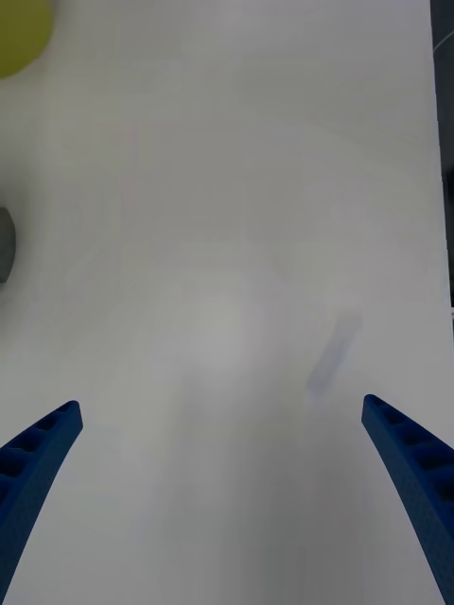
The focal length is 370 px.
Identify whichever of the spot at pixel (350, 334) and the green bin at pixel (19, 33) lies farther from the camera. the green bin at pixel (19, 33)
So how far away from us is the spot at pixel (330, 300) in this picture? 34.3 centimetres
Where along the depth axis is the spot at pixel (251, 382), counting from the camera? 33.5 centimetres
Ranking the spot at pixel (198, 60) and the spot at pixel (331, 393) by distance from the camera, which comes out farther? the spot at pixel (198, 60)
